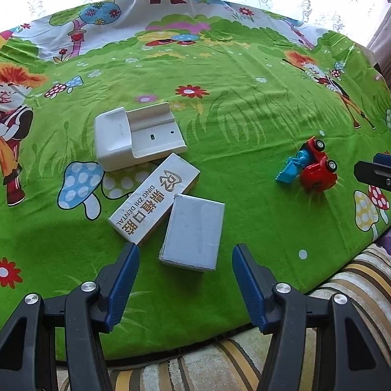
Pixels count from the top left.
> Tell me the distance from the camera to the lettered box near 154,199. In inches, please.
6.2
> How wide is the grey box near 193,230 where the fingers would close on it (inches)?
1.3
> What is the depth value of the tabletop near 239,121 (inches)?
9.0
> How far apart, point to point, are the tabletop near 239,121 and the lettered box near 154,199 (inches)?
5.7
